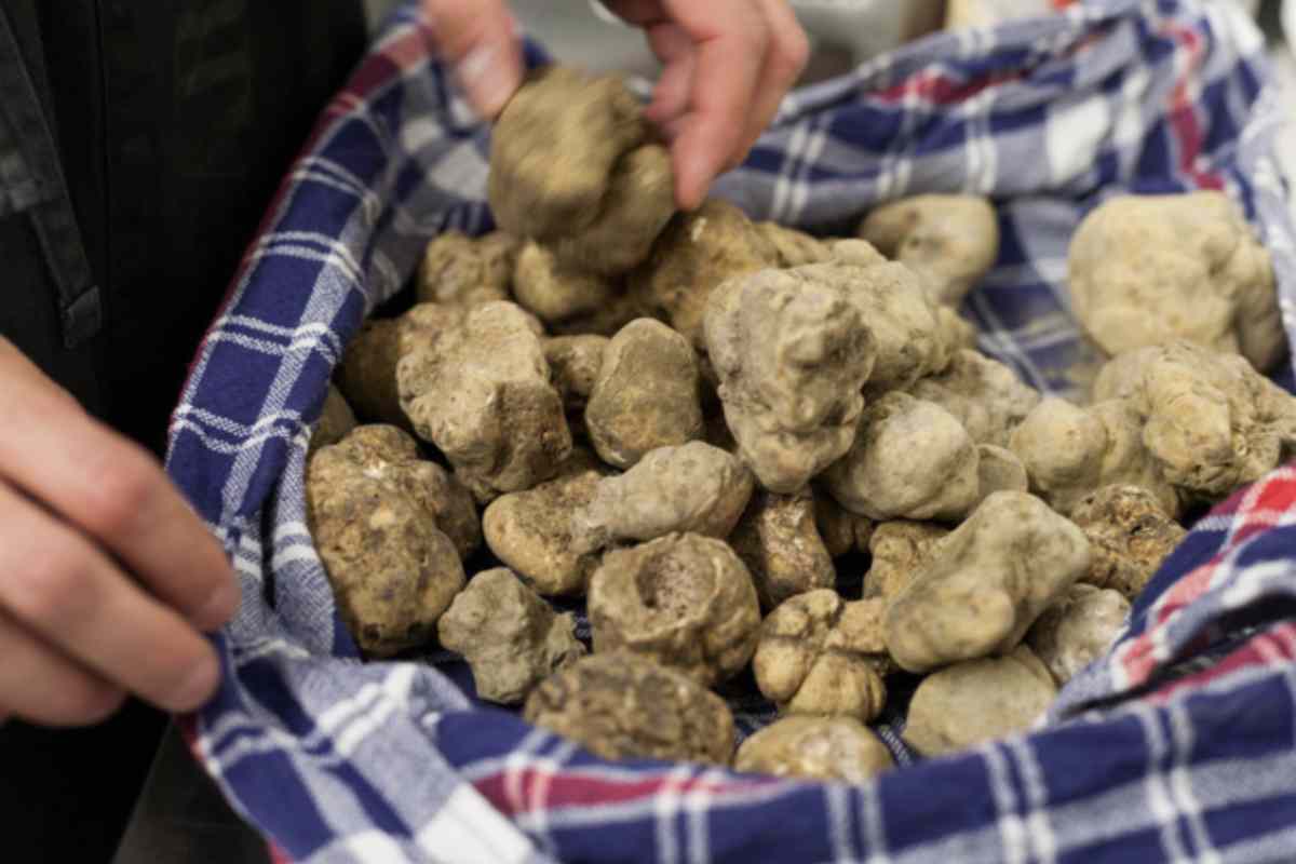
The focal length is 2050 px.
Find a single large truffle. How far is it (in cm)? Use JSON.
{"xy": [389, 535], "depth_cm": 40.7}
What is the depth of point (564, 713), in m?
0.36
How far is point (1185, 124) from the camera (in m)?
0.56
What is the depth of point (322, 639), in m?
0.40
